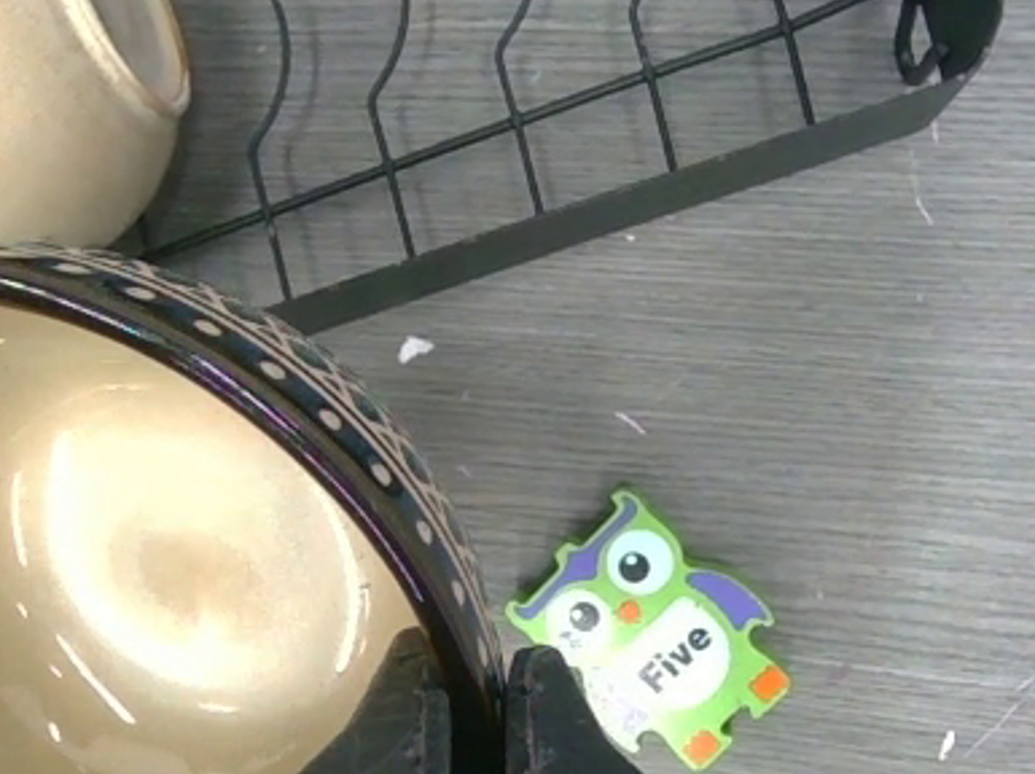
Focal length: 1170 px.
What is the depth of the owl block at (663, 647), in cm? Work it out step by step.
Physical size ≈ 6.4 cm
Edges: (563, 546), (732, 716)
Apparent size = √((732 − 563)² + (716 − 546)²) = 240 px
Depth = focal length × physical size ÷ apparent size = 1170 × 6.4 ÷ 240 = 31.2 cm
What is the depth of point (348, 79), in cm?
32.1
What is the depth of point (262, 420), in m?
0.111
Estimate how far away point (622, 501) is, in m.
0.309
